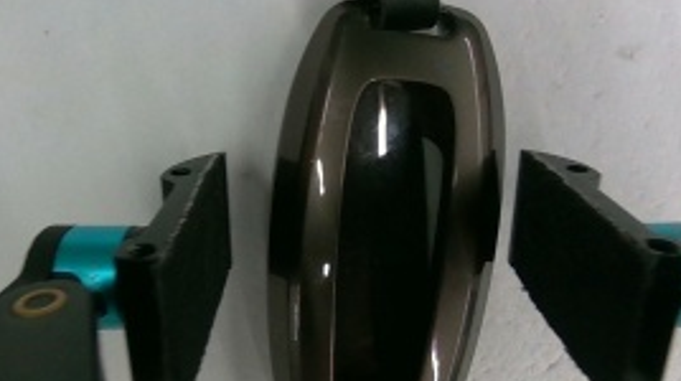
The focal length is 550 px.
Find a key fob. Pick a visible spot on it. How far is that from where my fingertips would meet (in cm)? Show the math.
Where the fingertips would meet: pixel (357, 204), depth: about 11.2 cm
Key fob: pixel (382, 237), depth: about 9.8 cm
Forward = object depth - fingertip depth = 9.8 - 11.2 = -1.4 cm
Right of the fingertips: about 0.3 cm
Down from the fingertips: about 0.5 cm
Total distance = sqrt(forward^2 + right^2 + down^2) = sqrt((-1.4)^2 + 0.3^2 + 0.5^2) = 1.5 cm
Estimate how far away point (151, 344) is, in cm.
6.6
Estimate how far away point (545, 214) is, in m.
0.086
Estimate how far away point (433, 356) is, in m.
0.100
